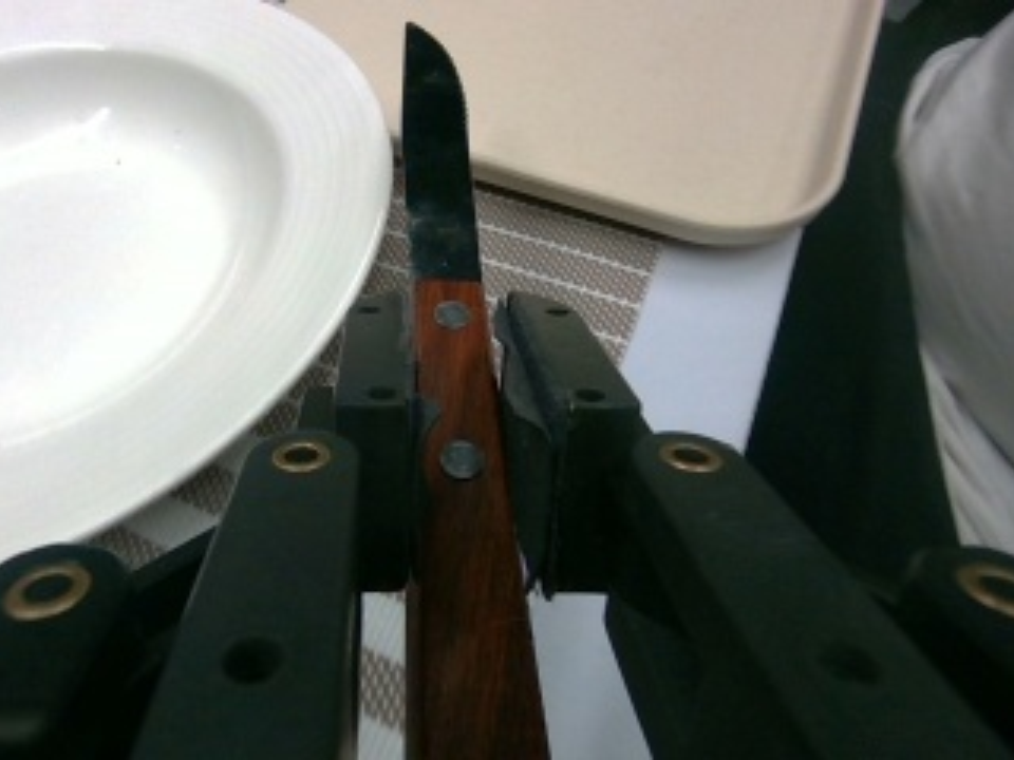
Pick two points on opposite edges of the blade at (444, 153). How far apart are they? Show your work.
Physical size ≈ 1.3 cm
Edges: (405, 157), (468, 151)
Size in pixels = sqrt((468 - 405)^2 + (157 - 151)^2) = 63 px
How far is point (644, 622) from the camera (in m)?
0.073
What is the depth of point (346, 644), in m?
0.053
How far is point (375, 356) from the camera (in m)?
0.092
